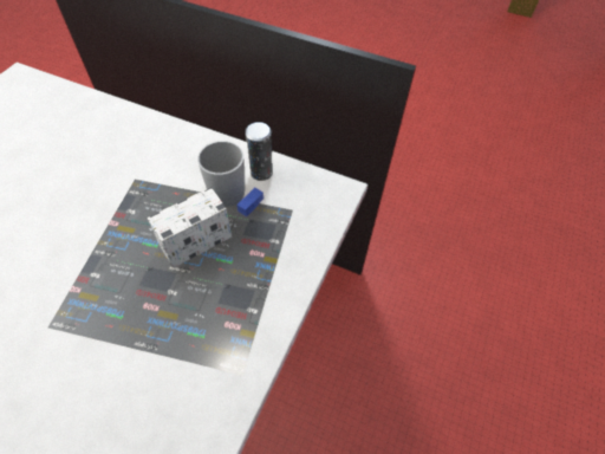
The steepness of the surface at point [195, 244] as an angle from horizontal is 90 deg.
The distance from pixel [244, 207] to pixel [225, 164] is 4 inches.
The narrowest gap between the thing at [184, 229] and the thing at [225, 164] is 1 inch.
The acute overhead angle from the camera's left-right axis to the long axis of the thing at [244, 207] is 54 deg.
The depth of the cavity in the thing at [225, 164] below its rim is 4 inches.
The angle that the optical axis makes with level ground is 55 deg.
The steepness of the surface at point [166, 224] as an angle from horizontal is 0 deg.
